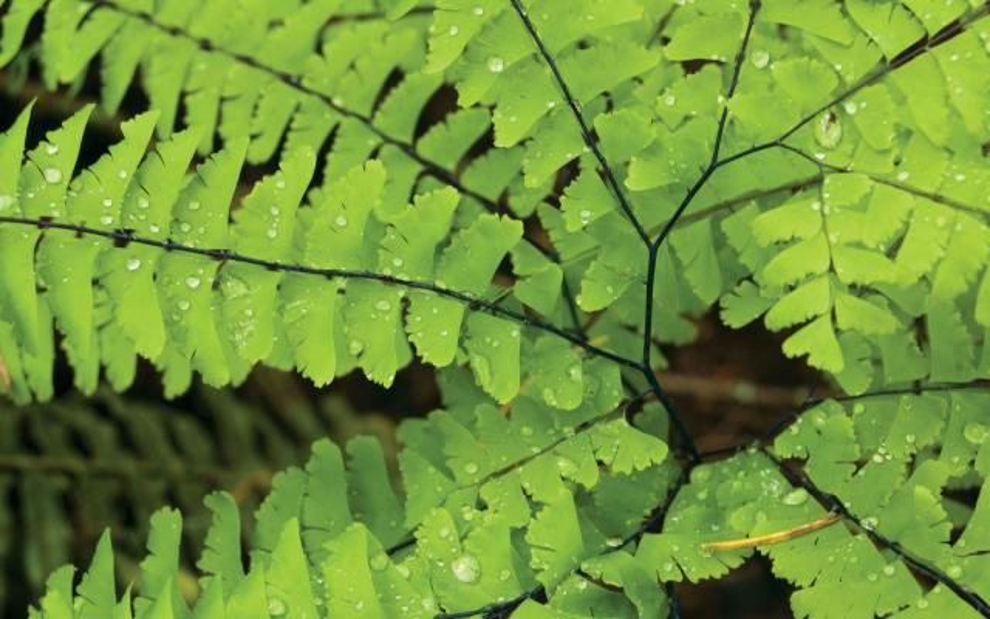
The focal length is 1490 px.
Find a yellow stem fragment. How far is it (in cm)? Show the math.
Pixel: (772, 536)
Endpoints: (704, 551), (840, 519)
Size in pixels = √((840 - 704)² + (551 - 519)²) = 140 px
Real size ≈ 2.5 cm
Distance = focal length × real size / size in pixels = 1490 × 2.5 / 140 = 26.6 cm
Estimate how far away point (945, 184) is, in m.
0.256
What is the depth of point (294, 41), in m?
0.325
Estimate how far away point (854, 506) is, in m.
0.268
